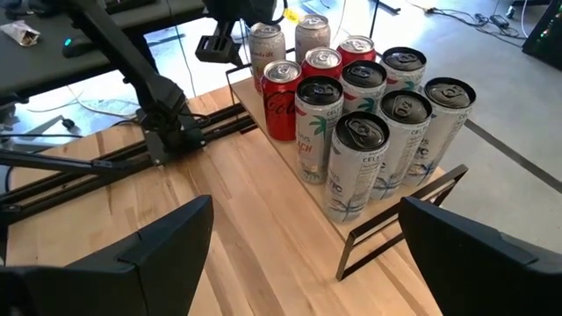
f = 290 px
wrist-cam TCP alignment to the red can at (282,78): left: 0.7 in, up: 0.8 in
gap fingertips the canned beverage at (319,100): 8.9 in
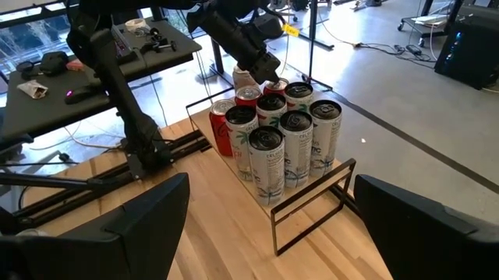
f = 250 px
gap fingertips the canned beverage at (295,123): 12.3 in
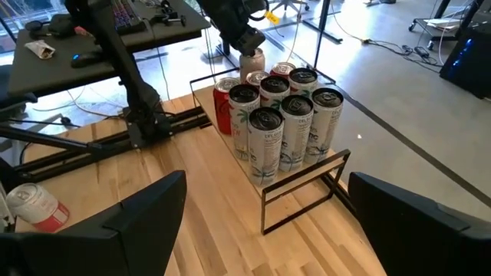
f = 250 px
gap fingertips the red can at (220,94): 16.7 in
